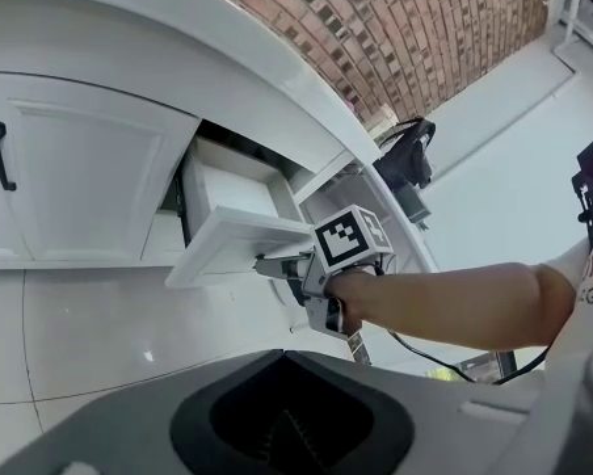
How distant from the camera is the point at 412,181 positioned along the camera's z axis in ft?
2.96

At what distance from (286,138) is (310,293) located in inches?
11.39

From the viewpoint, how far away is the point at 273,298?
1.03m

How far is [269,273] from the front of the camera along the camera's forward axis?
0.983 ft

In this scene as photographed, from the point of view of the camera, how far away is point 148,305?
55.7cm

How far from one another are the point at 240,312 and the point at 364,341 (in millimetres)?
1010

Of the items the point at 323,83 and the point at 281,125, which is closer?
the point at 323,83

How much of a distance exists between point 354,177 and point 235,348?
1.29m

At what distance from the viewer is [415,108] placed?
116.6cm

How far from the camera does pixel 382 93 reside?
3.257ft

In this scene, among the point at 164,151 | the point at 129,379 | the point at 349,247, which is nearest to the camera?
the point at 349,247

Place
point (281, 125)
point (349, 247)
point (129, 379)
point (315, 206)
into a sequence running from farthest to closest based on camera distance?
point (315, 206), point (129, 379), point (281, 125), point (349, 247)

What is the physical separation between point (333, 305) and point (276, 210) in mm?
335

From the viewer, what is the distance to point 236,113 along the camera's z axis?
0.900ft

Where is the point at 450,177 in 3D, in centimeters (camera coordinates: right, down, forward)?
(105.7, -42.0, 116.6)

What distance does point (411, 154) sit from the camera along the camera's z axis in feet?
2.79

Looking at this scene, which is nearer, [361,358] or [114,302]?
[114,302]

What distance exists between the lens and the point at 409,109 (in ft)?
3.83

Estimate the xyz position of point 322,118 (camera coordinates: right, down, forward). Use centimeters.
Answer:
(4.4, -19.8, 30.5)

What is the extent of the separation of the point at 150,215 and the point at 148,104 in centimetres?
24.1

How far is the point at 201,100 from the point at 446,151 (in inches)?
62.74

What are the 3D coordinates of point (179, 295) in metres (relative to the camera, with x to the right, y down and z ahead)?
(-0.448, 0.221, 0.661)

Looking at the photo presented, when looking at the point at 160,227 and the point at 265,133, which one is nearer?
the point at 265,133
